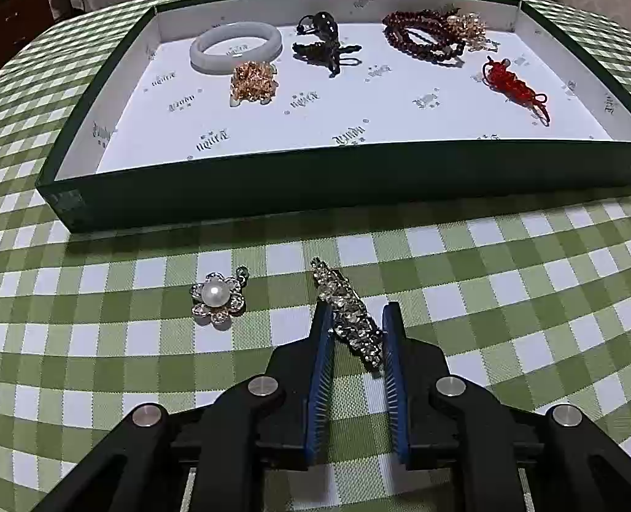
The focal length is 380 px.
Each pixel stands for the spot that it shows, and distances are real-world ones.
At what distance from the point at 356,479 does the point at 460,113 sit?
194 mm

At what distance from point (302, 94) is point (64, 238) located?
0.155 meters

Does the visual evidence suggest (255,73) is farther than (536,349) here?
Yes

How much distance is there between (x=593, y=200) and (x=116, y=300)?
23.5 cm

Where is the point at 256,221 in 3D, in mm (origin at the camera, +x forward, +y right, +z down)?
(160, -25, -15)

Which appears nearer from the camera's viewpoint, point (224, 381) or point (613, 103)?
point (224, 381)

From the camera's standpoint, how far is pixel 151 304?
0.456 ft

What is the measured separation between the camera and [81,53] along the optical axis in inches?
11.05

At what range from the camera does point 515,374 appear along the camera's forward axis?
0.386ft

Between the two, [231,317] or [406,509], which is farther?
[231,317]

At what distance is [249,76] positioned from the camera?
0.686ft

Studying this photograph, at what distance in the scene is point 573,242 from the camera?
14.7 cm

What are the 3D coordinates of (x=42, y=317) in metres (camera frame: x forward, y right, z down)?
(0.135, -0.122, 0.030)

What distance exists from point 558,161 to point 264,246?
13.7cm

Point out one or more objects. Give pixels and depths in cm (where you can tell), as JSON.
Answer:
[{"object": "long rhinestone brooch", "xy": [350, 310], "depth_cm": 13.2}, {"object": "pale jade bangle", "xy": [236, 48]}, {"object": "red knotted charm", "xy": [515, 89], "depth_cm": 20.1}, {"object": "tray", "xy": [70, 194], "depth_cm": 13.4}, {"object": "black pendant", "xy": [325, 46], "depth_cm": 22.8}, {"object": "checked tablecloth", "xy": [543, 316], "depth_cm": 12.9}]

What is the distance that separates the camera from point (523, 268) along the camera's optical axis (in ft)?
0.465

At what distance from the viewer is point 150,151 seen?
0.186 metres

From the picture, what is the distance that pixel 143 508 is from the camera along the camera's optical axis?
0.163 ft
